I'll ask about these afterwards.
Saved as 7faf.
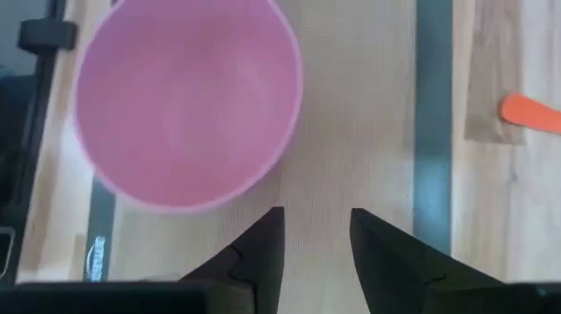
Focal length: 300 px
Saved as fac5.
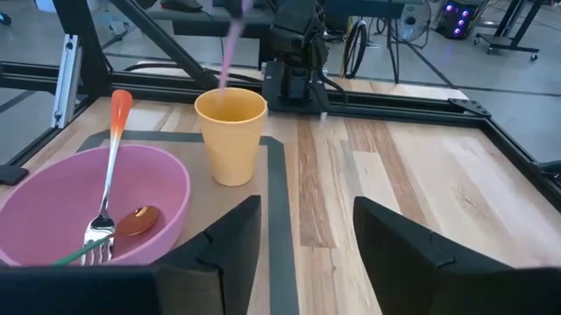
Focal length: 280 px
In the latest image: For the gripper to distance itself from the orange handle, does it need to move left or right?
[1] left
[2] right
2
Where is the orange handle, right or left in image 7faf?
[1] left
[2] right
2
